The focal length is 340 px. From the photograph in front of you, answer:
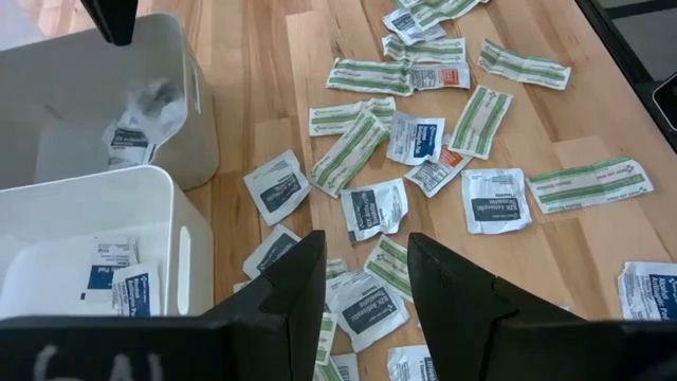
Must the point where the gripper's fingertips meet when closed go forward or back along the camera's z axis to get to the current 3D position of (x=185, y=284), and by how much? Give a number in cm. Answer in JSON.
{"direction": "forward", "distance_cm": 11.2}

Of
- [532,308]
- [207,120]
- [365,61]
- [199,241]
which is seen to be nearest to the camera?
[532,308]

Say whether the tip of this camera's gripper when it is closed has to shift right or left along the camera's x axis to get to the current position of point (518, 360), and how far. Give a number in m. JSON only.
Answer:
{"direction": "right", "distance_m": 0.018}

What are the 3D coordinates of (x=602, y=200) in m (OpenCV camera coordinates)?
(0.213, 0.006, 0.276)

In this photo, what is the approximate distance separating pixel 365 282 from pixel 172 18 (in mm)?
268

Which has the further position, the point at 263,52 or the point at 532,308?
the point at 263,52

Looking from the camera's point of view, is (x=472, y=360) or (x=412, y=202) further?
(x=412, y=202)

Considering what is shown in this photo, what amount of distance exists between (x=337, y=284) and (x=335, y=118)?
0.511 ft

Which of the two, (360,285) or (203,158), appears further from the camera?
(203,158)

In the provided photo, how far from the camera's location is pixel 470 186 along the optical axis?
28.9 centimetres

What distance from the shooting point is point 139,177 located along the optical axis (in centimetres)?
23.4

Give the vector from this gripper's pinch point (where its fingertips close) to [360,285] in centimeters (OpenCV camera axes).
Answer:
(0.5, 5.0, 15.1)

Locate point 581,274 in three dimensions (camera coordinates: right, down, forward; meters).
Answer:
(0.180, 0.061, 0.254)

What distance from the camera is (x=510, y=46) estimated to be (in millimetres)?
350

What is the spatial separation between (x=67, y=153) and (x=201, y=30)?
19.6 centimetres

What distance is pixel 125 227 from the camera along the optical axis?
29.4 centimetres

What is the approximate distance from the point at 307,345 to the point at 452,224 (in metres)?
0.225

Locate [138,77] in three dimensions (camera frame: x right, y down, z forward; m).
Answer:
(-0.196, -0.112, 0.329)

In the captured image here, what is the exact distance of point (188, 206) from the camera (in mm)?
243

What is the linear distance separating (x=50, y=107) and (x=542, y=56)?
498 millimetres

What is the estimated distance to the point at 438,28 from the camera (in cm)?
36.4

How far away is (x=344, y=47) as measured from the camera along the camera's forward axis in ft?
1.205

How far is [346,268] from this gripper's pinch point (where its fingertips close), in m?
0.165

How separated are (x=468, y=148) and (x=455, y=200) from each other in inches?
2.02

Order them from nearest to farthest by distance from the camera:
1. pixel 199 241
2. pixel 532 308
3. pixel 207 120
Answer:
1. pixel 532 308
2. pixel 199 241
3. pixel 207 120

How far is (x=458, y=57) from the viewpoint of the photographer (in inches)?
13.63

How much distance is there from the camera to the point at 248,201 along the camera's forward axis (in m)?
0.302
